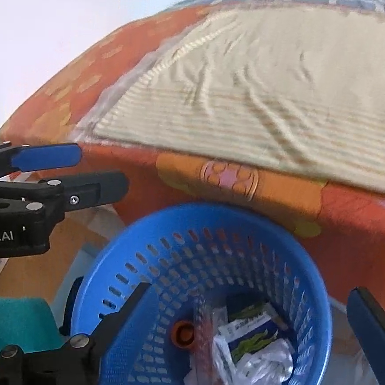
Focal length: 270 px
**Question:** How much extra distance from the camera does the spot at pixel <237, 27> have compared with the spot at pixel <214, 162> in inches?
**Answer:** 7.9 inches

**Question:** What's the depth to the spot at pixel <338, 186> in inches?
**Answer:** 7.7 inches

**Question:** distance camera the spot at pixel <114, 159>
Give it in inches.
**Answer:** 12.4 inches

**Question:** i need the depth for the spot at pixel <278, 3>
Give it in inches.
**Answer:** 20.4 inches

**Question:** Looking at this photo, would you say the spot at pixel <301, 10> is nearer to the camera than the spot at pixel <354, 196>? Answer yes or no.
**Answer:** no

